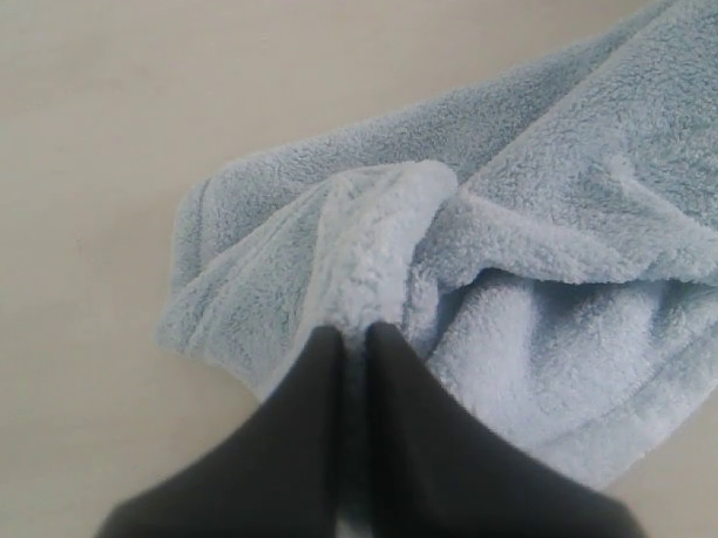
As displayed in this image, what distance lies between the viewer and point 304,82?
0.331 m

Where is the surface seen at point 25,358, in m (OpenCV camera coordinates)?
(-0.172, 0.046, 0.301)

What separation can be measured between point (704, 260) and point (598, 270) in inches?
1.36

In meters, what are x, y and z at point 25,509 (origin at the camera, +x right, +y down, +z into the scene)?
(-0.157, 0.113, 0.278)

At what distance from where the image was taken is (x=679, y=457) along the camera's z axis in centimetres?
24.1

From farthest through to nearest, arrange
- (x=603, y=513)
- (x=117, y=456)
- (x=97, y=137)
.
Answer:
(x=97, y=137), (x=117, y=456), (x=603, y=513)

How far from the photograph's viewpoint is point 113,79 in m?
0.352

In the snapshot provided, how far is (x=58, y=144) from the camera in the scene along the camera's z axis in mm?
342

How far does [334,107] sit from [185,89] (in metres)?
0.093

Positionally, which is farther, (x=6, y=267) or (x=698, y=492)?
(x=6, y=267)

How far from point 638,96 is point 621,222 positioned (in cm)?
5.0

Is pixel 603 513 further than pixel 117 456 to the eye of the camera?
No

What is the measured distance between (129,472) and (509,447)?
0.248m

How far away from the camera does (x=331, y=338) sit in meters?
0.108

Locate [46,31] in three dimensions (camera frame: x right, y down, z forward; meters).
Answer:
(-0.204, -0.156, 0.372)

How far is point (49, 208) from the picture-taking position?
1.076 ft

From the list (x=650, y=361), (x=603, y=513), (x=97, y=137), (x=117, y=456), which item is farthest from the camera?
(x=97, y=137)

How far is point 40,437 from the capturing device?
11.31 inches

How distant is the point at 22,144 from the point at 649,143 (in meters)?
0.337

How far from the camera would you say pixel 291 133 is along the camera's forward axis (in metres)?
0.321

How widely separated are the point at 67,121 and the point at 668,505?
366 millimetres

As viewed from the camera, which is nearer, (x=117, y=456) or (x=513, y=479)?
(x=513, y=479)

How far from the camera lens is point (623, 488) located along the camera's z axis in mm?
240
